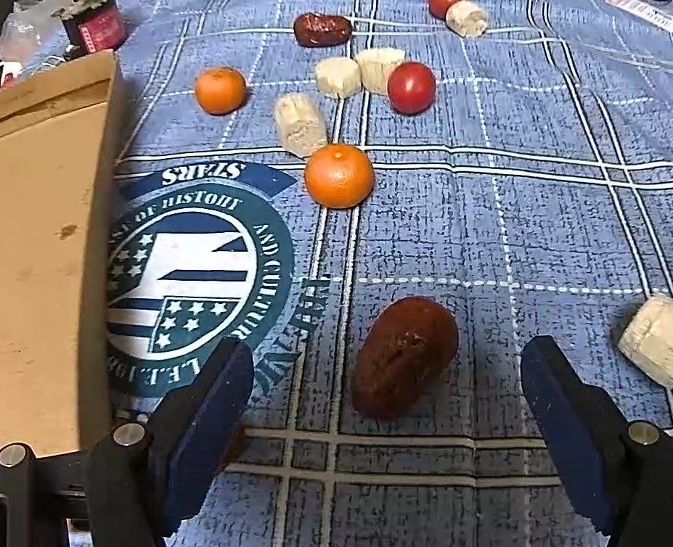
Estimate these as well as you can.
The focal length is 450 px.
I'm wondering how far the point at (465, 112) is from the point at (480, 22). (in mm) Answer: about 113 mm
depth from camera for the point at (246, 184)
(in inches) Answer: about 9 in
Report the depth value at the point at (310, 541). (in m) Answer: about 0.13 m
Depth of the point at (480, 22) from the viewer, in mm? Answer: about 296 mm
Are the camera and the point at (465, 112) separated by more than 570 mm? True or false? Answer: false
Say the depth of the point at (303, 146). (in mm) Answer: about 231 mm
